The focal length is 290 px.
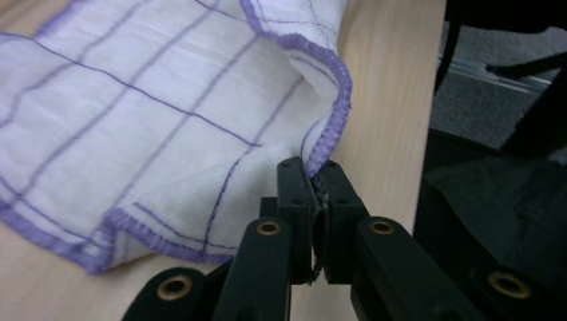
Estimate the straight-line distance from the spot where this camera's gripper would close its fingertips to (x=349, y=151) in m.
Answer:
0.061

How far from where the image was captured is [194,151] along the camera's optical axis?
6.24 inches

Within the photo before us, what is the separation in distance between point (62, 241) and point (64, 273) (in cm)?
1.5

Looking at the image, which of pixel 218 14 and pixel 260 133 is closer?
pixel 260 133

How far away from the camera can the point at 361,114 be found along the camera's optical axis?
18.1 cm

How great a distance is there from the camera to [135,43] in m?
0.199

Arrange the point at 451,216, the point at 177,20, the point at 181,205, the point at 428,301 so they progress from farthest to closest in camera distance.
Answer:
1. the point at 451,216
2. the point at 177,20
3. the point at 181,205
4. the point at 428,301

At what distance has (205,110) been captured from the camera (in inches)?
6.83

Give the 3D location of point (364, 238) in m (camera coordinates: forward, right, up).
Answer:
(0.067, 0.019, -0.018)

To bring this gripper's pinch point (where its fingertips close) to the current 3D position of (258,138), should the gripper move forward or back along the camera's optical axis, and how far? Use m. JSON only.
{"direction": "forward", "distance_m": 0.052}

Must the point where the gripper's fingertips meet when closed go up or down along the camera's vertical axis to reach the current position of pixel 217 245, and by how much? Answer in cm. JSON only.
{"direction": "down", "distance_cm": 2.8}

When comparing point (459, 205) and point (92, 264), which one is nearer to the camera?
point (92, 264)

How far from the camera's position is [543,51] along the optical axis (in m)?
1.141

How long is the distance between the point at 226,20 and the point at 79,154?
0.137m

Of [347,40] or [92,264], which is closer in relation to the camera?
[92,264]

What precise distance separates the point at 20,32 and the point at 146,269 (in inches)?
7.92

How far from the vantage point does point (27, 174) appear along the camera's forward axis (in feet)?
0.479

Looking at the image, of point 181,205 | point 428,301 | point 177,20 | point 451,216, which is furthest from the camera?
point 451,216

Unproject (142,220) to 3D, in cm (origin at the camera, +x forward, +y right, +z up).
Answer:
(11.5, -5.6, -2.4)

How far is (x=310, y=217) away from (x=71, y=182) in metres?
0.133

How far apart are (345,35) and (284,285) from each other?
0.208 meters

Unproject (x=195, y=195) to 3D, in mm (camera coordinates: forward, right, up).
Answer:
(114, -35, -14)

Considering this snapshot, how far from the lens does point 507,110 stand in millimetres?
975

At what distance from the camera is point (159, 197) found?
0.386ft

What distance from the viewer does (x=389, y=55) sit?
0.210 m

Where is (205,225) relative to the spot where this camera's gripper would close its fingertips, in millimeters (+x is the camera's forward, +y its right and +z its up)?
(4, -41, -19)

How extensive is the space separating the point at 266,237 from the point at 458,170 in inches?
10.76
